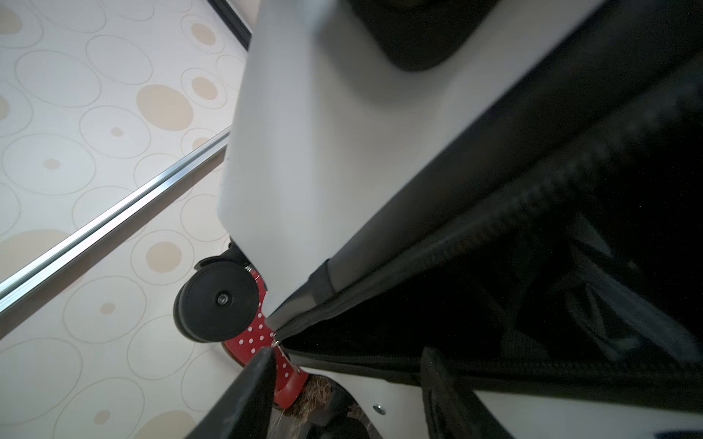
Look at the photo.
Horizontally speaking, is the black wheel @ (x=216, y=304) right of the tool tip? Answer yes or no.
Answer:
No
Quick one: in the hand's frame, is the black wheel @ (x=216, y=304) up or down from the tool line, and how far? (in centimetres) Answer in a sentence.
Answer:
For the arm to point straight at the black wheel @ (x=216, y=304), its up/down shift in the gripper's own frame is 5.8 centimetres down.
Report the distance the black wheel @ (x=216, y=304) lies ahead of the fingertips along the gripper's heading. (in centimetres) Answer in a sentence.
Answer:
Measured along the approach axis, the fingertips are short of the black wheel @ (x=216, y=304) by 8.5 centimetres.
